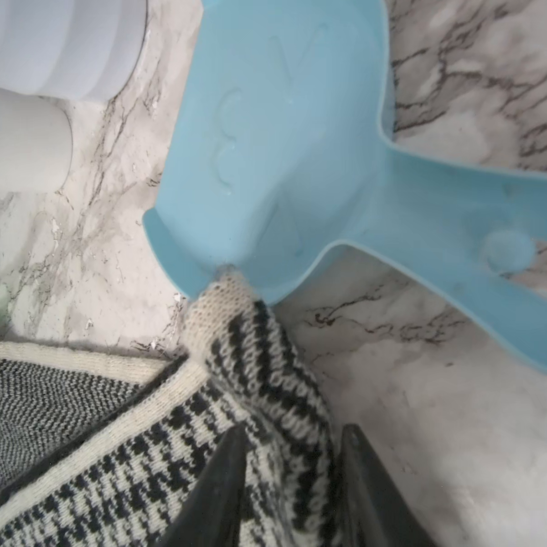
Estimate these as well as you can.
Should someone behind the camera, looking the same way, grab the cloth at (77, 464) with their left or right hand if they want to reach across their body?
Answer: right
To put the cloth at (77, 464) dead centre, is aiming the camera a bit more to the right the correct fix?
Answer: no
